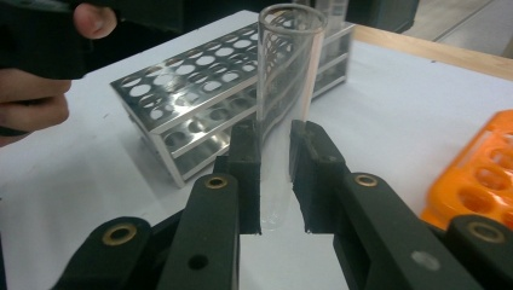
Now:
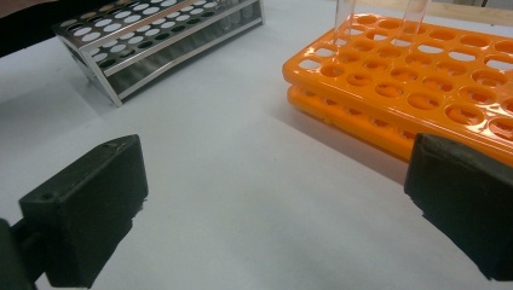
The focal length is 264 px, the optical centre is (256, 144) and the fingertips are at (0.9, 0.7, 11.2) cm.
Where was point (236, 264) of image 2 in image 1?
out of view
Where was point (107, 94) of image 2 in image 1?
[168, 172]
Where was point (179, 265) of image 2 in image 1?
out of view
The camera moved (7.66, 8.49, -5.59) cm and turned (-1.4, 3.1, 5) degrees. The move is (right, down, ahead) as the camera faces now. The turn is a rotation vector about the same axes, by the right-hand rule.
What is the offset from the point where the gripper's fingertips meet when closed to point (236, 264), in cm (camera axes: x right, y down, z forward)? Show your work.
In image 1: out of view, so can't triangulate
Estimated depth ~ 16.2 cm
Right of the camera = (x - centre x) * depth / focal length = (236 - 256) * 16.2 / 264 = -1.2 cm
Down from the camera = (y - centre y) * depth / focal length = (264 - 144) * 16.2 / 264 = 7.4 cm
From the fingertips = (right, down, depth) - fingertips = (-1.2, 7.4, 16.2) - (0.9, 0.7, 11.2) = (-2.1, 6.7, 5.0) cm
Between the fingers? no
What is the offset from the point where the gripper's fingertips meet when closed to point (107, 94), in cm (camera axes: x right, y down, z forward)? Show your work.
In image 1: (168, 172)
Lens distortion: small
Without the rotation = (168, 172) rotated by (1.4, -3.1, -5) degrees = (155, 174)
Shift in y = 174 - 94 = 80 px
Pixels from centre = 174 - 144 = 30 px
Depth = (focal length * move down - pixels from centre * move ahead) / shift = (264 * 8.49 - 30 * (-5.59)) / 80 = (2241.36 - (-167.7)) / 80 = 2409.06 / 80 = 30.1 cm
Right of the camera = (x - centre x) * depth / focal length = (107 - 256) * 30.1 / 264 = -17.0 cm
Down from the camera = (y - centre y) * depth / focal length = (94 - 144) * 30.1 / 264 = -5.7 cm
From the fingertips = (right, down, depth) - fingertips = (-17.0, -5.7, 30.1) - (0.9, 0.7, 11.2) = (-17.9, -6.4, 18.9) cm
Between the fingers? no
